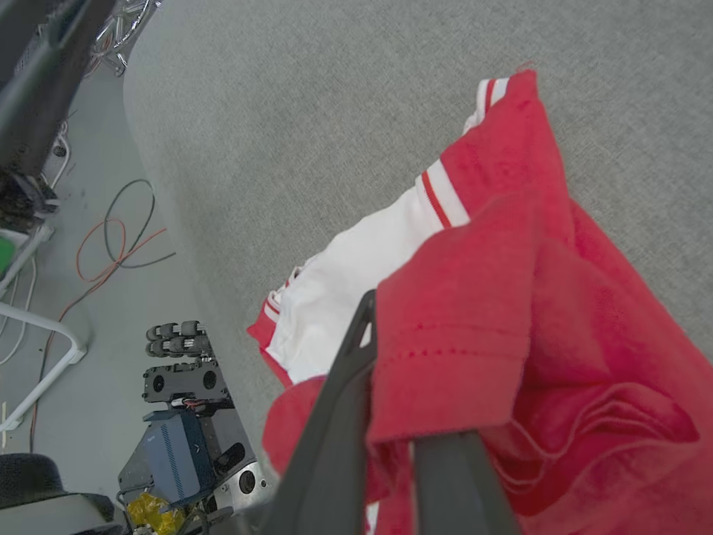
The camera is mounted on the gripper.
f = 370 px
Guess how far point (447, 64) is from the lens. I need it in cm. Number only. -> 18.9
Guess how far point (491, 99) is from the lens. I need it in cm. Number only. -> 15.5
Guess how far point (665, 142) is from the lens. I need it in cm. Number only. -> 13.5
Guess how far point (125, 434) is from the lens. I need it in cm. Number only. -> 100.2
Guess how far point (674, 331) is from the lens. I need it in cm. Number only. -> 12.2
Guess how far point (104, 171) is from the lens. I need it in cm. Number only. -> 143.5
